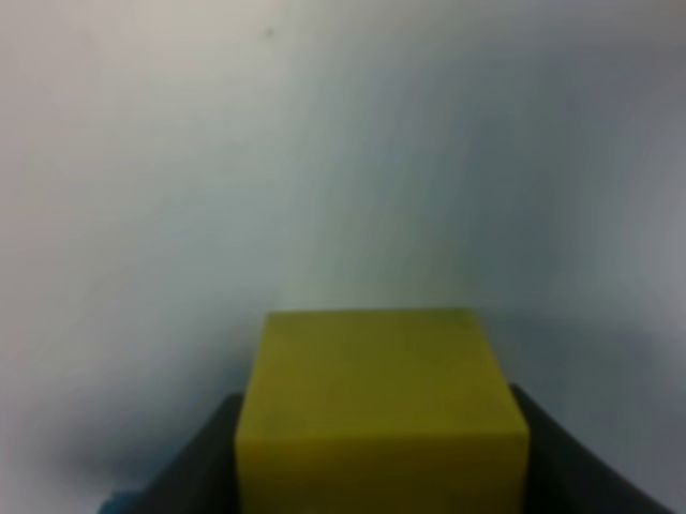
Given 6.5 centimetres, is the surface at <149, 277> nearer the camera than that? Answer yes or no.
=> No
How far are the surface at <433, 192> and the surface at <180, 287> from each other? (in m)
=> 0.051 metres
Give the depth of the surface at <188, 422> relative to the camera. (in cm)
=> 13.2 centimetres
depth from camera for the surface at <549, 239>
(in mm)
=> 124 millimetres
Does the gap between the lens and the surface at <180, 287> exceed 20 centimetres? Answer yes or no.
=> No
